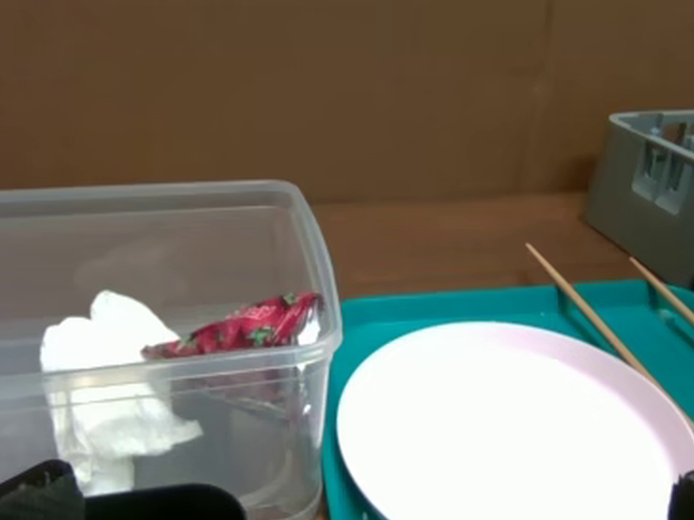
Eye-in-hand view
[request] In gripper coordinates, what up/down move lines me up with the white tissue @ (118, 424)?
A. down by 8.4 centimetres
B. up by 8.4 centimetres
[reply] A. down by 8.4 centimetres
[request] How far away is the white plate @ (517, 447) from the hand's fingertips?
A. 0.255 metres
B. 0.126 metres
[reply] A. 0.255 metres
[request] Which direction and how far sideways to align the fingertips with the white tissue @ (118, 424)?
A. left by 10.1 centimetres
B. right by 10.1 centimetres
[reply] A. left by 10.1 centimetres
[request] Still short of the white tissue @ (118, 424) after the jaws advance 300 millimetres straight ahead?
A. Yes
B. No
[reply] B. No
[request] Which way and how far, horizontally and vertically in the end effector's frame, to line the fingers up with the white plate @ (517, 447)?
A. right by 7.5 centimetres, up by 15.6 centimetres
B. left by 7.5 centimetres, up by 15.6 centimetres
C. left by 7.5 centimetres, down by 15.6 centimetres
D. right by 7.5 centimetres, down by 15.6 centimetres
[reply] D. right by 7.5 centimetres, down by 15.6 centimetres
